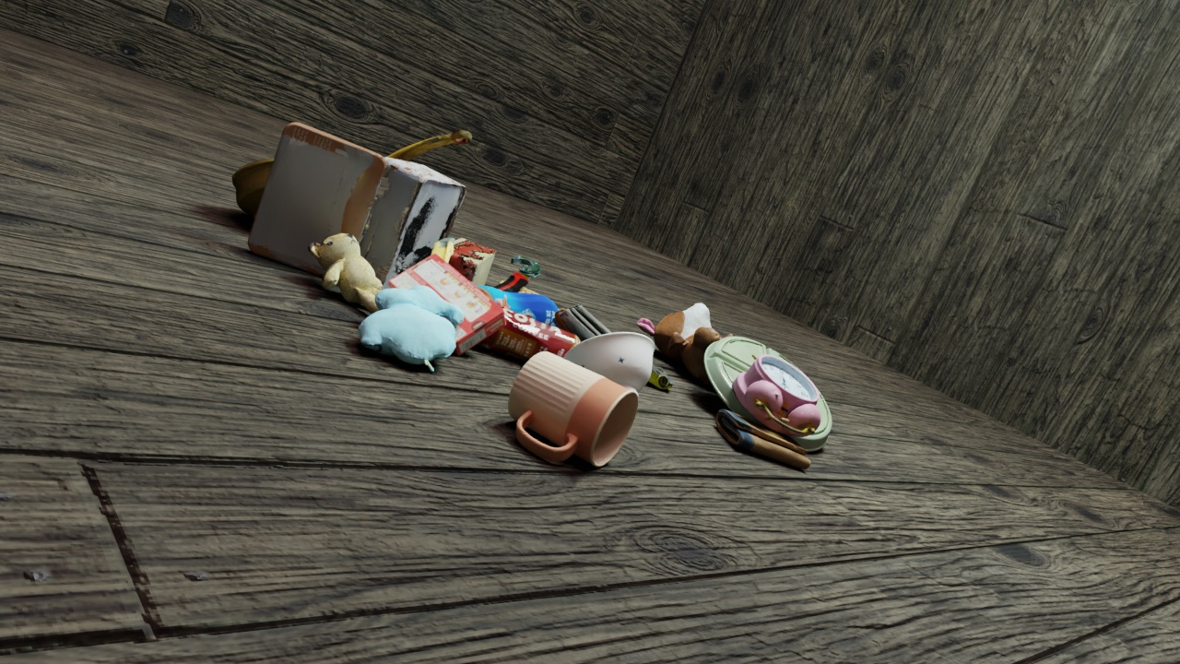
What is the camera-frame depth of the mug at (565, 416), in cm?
83.8
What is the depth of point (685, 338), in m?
1.394
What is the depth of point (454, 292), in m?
1.044
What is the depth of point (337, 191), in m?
1.066
